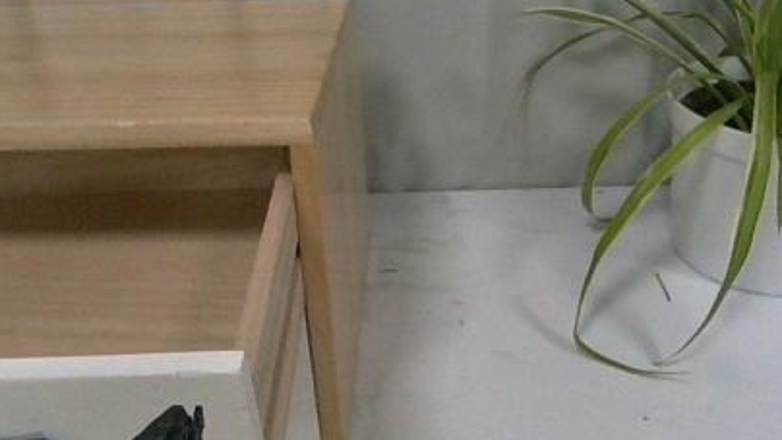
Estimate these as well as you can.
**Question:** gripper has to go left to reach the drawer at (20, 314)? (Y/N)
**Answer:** Y

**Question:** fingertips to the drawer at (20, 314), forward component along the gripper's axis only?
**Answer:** The drawer at (20, 314) is 20.4 cm ahead.

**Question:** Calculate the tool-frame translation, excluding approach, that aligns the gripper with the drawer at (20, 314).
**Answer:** Shift 18.6 cm left and 13.4 cm down.

